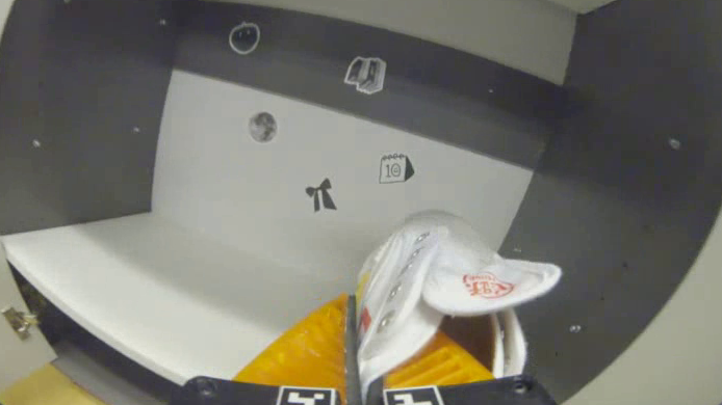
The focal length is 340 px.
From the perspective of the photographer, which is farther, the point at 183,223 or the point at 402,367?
the point at 183,223

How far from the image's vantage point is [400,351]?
0.336 feet

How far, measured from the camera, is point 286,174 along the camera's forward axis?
0.409 m

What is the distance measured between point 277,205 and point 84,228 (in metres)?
0.262

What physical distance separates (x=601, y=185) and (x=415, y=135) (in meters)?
0.216

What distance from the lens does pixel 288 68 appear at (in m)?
0.362

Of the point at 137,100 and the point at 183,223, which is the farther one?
the point at 183,223

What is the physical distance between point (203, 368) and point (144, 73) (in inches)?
14.81

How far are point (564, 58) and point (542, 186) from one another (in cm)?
17.7

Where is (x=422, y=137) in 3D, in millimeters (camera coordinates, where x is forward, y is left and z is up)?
(368, -71, 83)

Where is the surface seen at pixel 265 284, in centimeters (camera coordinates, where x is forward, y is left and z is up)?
(38.1, 11.3, -11.4)

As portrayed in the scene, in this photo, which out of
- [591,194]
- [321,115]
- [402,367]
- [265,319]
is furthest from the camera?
[321,115]

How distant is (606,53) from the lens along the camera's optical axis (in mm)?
223

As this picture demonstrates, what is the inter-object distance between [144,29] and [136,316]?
0.350 metres

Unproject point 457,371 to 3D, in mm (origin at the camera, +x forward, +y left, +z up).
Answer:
(90, -30, -61)

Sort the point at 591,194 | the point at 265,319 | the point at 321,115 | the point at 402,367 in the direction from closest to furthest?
the point at 402,367 < the point at 591,194 < the point at 265,319 < the point at 321,115

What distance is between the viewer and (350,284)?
0.446 meters

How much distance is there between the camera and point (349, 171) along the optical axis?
0.395m

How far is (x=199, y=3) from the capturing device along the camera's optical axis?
33.9cm

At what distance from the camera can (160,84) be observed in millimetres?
366

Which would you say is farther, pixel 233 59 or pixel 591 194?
pixel 233 59

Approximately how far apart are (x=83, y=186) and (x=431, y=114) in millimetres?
422

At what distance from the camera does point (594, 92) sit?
0.244 m
